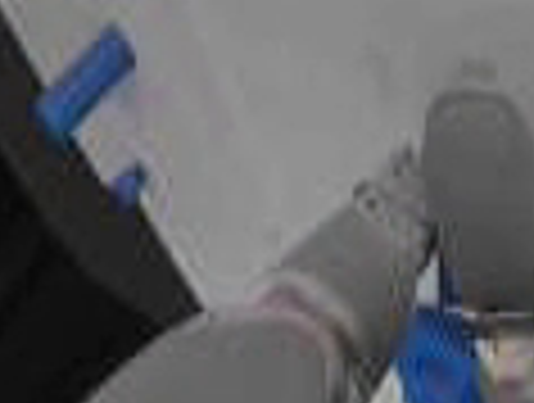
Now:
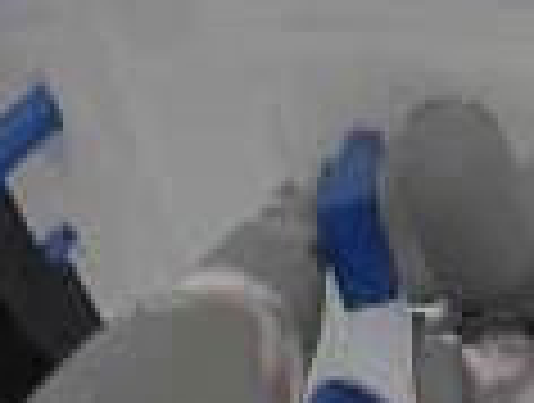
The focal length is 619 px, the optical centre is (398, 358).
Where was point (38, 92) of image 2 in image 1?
[109, 36]
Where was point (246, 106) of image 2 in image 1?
[342, 42]
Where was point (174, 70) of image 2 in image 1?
[261, 8]
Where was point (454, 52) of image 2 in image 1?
out of view
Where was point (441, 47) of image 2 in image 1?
out of view
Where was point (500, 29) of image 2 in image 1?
out of view
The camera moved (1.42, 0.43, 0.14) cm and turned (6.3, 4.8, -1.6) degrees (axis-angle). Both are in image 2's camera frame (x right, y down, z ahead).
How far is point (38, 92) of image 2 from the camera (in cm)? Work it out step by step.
In image 1: (109, 36)
Lens distortion: too large to triangulate
Depth by eye ~ 19.8 cm
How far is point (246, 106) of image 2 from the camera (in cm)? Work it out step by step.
In image 1: (342, 42)
Lens distortion: too large to triangulate
Depth by eye ~ 15.6 cm
